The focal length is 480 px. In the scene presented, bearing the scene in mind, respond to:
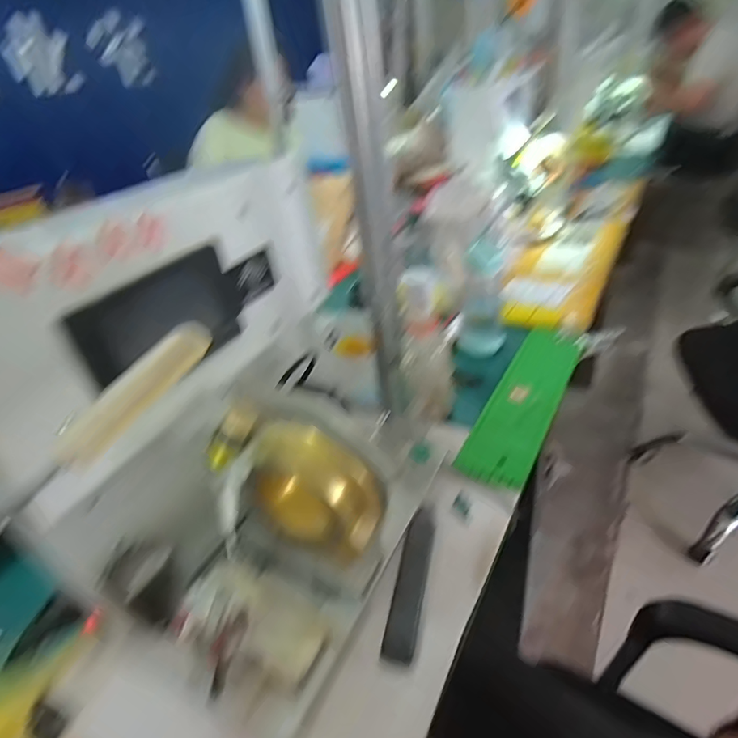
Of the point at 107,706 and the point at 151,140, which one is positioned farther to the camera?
the point at 151,140

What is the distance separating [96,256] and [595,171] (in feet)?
6.619

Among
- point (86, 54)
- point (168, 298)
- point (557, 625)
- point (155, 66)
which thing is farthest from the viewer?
point (155, 66)

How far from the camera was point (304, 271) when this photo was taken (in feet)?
1.621

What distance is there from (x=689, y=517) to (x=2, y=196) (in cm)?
265.9

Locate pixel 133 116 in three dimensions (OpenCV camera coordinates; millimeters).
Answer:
(-1144, -1227, 2332)

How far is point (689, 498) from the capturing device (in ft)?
4.495

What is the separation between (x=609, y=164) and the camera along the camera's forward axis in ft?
6.139

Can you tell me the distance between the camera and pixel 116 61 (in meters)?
2.190

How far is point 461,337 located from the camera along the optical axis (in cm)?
80.0

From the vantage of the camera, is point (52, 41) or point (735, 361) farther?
point (52, 41)

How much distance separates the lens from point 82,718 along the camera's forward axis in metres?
0.392

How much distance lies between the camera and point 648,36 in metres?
2.185

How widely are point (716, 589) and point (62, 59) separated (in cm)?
297.6

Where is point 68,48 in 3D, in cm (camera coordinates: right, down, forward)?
(-127.9, -136.2, 204.0)

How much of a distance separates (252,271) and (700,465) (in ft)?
4.832

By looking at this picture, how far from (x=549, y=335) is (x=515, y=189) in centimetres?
47.6

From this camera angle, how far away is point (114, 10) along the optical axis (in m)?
2.134

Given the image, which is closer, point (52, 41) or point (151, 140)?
point (52, 41)

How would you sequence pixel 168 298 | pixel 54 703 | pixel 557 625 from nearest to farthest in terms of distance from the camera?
pixel 168 298 < pixel 54 703 < pixel 557 625

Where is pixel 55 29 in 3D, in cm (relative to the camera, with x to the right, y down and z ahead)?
(-129.4, -140.1, 197.7)

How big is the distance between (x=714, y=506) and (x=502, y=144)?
1133 mm

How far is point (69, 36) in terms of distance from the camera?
2.029 m
